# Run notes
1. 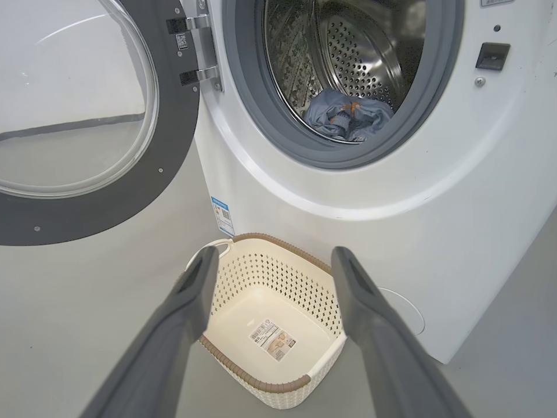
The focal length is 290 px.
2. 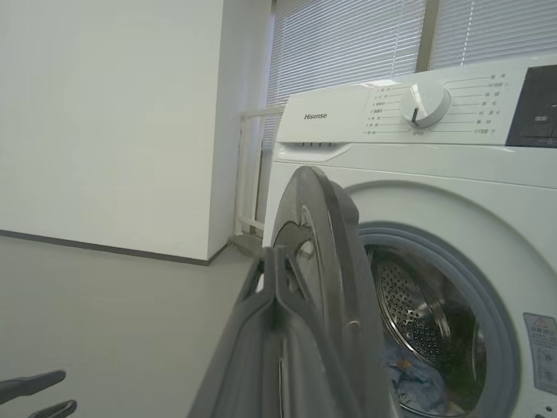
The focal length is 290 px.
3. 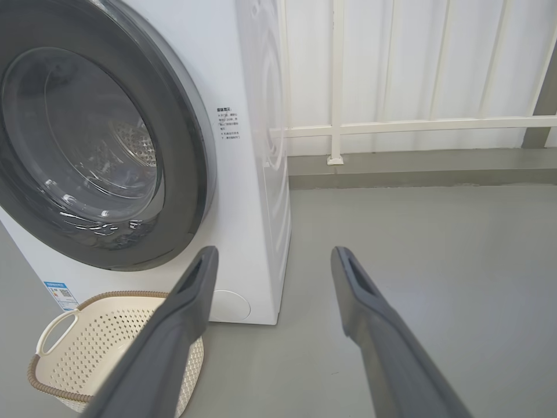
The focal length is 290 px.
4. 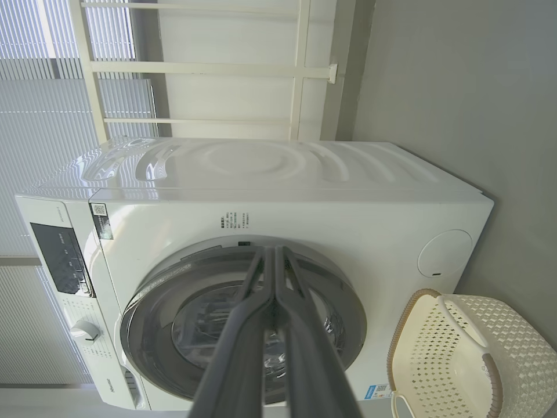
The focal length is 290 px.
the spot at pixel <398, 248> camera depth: 0.47 meters
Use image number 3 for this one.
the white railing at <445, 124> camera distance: 1.06 meters
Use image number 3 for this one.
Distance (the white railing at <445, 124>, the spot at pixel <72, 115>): 1.14 meters
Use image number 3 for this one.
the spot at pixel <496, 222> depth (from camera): 0.89 meters
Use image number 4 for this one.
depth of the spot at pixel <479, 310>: 0.40 meters
